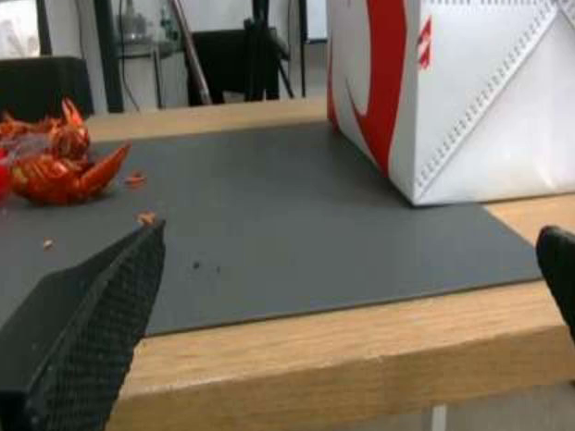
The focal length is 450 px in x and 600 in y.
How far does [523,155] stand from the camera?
11.12 inches

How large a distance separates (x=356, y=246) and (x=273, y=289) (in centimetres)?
5.6

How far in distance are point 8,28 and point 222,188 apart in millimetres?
541

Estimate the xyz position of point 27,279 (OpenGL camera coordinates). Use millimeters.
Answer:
(-140, -26, -250)

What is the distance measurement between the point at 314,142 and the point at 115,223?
22.5cm

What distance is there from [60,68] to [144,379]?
62.5cm

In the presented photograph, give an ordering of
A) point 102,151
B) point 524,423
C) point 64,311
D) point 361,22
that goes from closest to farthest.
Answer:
point 64,311, point 361,22, point 102,151, point 524,423

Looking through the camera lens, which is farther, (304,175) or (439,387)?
(304,175)

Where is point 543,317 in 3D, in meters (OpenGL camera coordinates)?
(0.102, -0.031, -0.173)

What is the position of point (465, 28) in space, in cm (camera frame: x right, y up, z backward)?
(10.6, 8.4, -26.1)

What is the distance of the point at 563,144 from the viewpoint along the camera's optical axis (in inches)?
11.14

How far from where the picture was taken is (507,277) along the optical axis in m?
0.20

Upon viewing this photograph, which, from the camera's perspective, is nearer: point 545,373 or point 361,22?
point 545,373

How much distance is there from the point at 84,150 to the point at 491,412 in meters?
1.25

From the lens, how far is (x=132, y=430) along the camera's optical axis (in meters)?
0.17

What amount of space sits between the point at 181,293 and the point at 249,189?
14.0cm

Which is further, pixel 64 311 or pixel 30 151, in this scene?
pixel 30 151

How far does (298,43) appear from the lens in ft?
8.44

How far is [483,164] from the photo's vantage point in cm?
28.2

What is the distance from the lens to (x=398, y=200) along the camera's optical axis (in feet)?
0.99

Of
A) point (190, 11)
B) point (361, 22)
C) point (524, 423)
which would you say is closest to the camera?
point (361, 22)

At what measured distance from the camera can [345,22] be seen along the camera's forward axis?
1.213 ft

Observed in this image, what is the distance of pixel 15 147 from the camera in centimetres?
40.6
